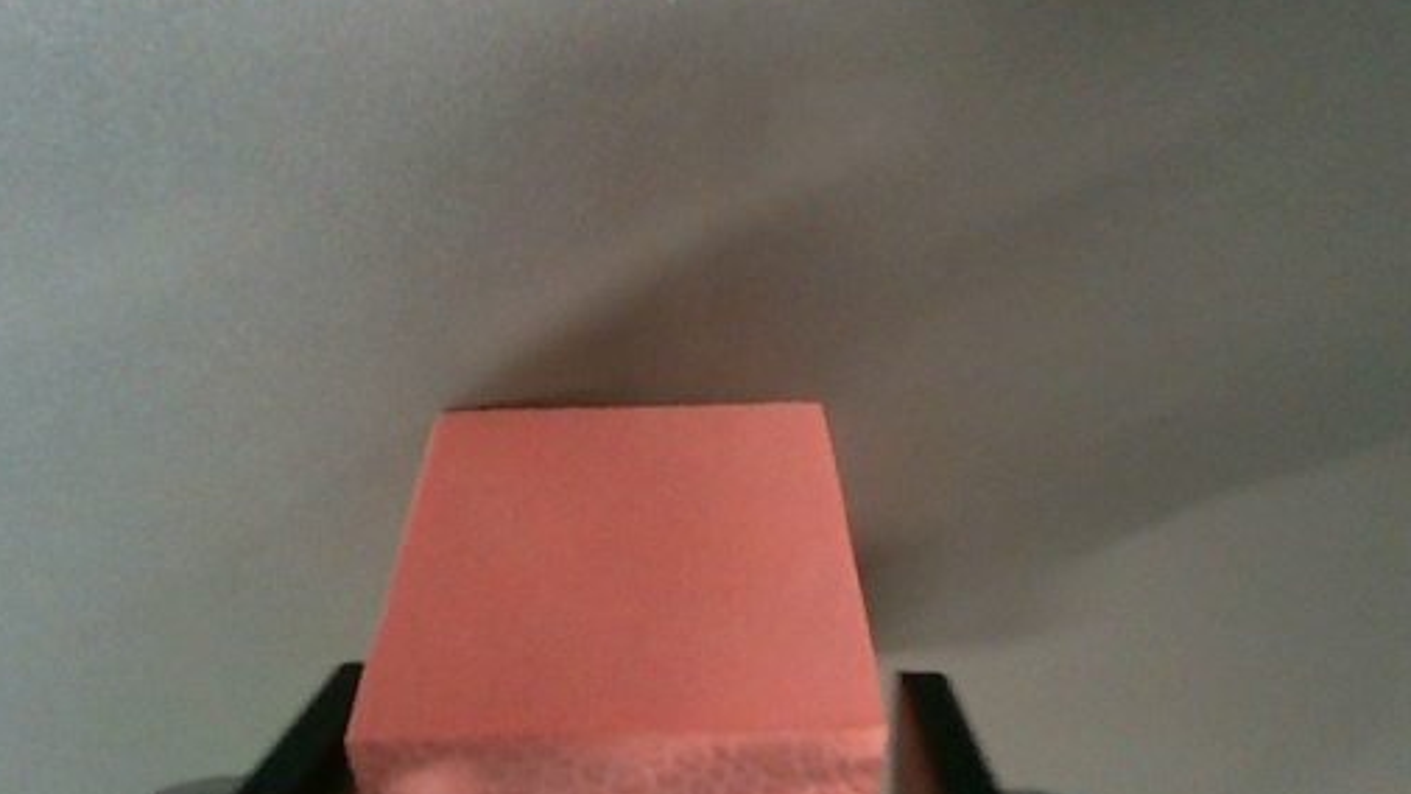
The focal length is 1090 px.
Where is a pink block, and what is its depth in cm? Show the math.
Position in the image: (618, 739)
Edges: (359, 698), (878, 698)
Apparent span = 878 - 359 = 519 px
Real span ~ 5.6 cm
Distance from the camera = focal length * real span / apparent span = 1090 * 5.6 / 519 = 11.8 cm
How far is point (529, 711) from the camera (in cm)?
11.4
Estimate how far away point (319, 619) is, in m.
0.187
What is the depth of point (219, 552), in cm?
17.8
